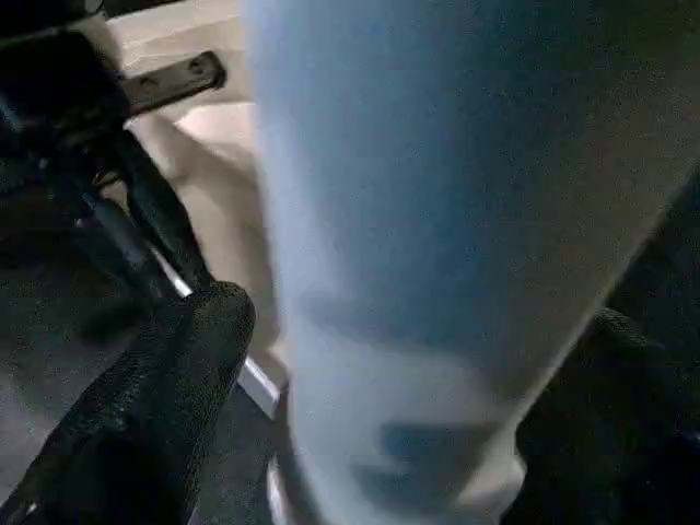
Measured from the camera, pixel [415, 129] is 4.2 cm away.
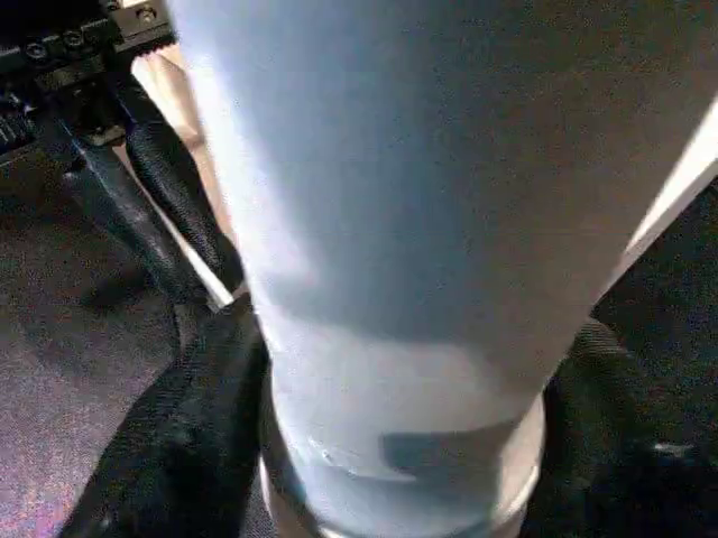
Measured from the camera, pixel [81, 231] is 22.9 cm away.
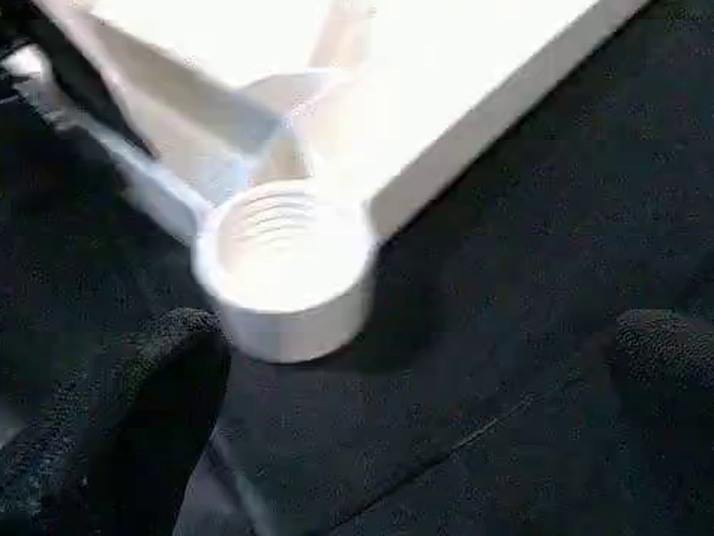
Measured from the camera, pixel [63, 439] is 6.7 cm away.
